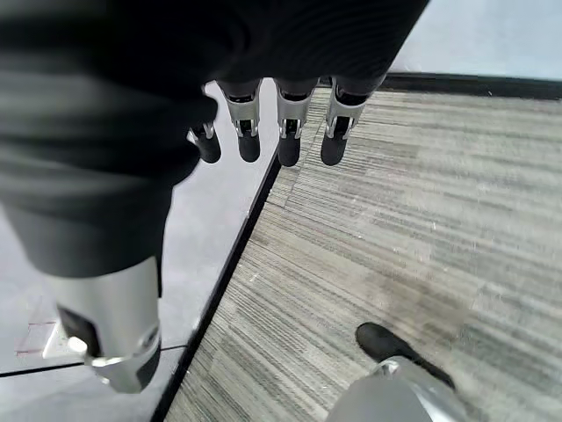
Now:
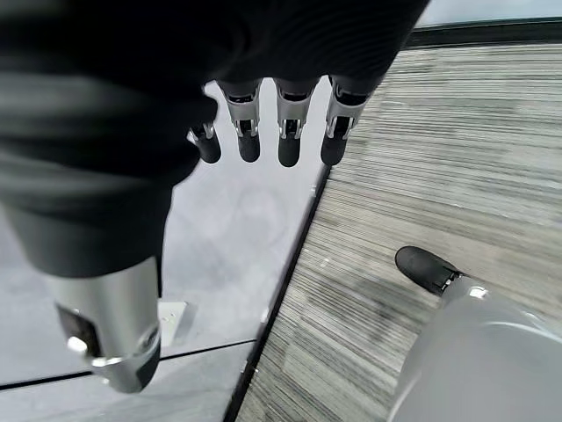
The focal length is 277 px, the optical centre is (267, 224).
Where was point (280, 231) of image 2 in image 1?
[210, 248]
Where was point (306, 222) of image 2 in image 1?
[240, 240]
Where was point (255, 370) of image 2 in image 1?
[187, 371]
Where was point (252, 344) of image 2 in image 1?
[183, 349]
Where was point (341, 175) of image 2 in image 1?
[275, 199]
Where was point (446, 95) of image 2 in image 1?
[364, 135]
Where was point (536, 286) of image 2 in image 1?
[410, 314]
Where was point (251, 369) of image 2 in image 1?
[182, 370]
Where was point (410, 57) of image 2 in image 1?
hidden
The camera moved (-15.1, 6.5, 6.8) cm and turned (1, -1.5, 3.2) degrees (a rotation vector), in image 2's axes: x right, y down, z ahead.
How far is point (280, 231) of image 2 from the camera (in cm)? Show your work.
Match in image 1: (210, 248)
Lens distortion: small
Without the rotation = (210, 248) rotated by (-1, 1.5, -3.2) degrees = (219, 256)
Shift in x = 219 - 280 = -61 px
Pixels from centre = 219 - 267 = -48 px
Depth = (focal length * move right - pixels from centre * move ahead) / shift = (277 * (-15.1) - (-48) * 6.8) / (-61) = (-4182.7 - (-326.4)) / (-61) = -3856.3 / (-61) = 63.2 cm
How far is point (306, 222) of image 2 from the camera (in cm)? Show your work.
Match in image 1: (240, 240)
Lens distortion: small
Without the rotation = (240, 240) rotated by (-1, 1.5, -3.2) degrees = (248, 246)
Shift in x = 248 - 306 = -58 px
Pixels from centre = 248 - 267 = -19 px
Depth = (focal length * move right - pixels from centre * move ahead) / shift = (277 * (-15.1) - (-19) * 6.8) / (-58) = (-4182.7 - (-129.2)) / (-58) = -4053.5 / (-58) = 69.9 cm
